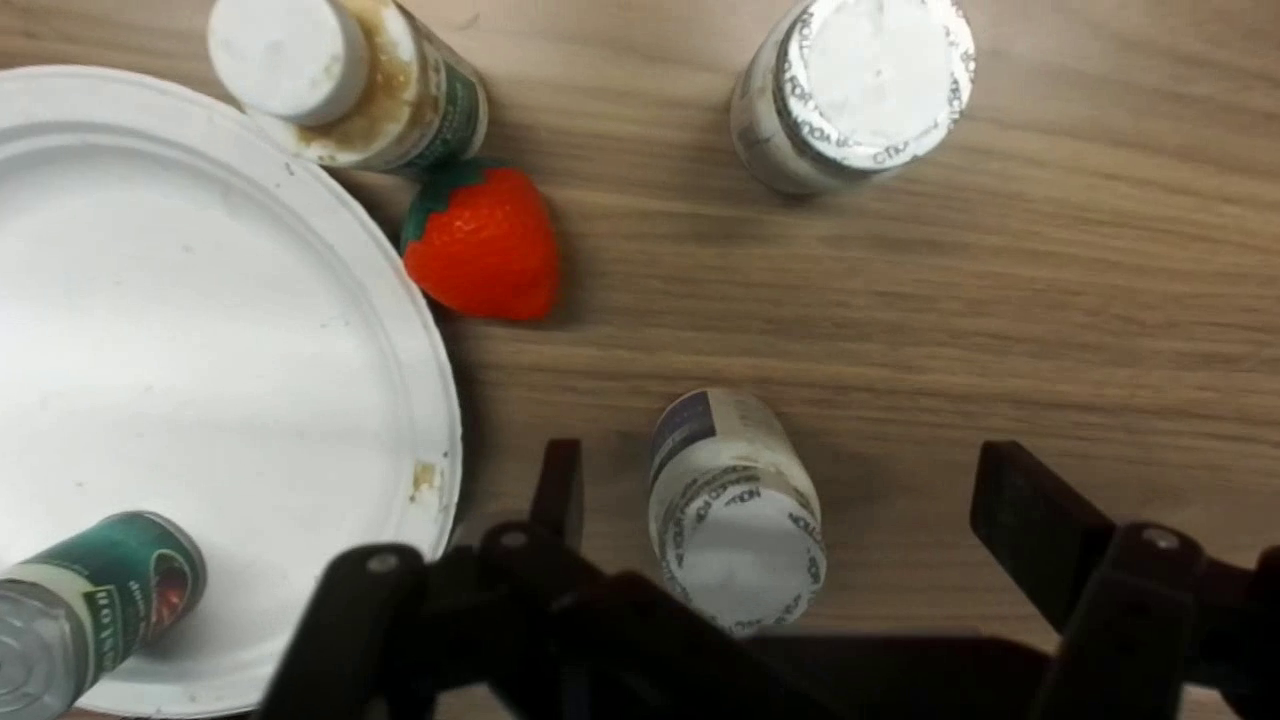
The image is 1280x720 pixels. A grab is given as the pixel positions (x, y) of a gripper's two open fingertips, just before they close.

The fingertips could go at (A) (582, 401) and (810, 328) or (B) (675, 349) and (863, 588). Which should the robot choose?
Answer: B

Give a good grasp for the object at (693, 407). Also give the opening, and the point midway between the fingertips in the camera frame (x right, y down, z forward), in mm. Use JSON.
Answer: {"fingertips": [[626, 527], [846, 463]], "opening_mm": 63, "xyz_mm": [25, 36, 203]}

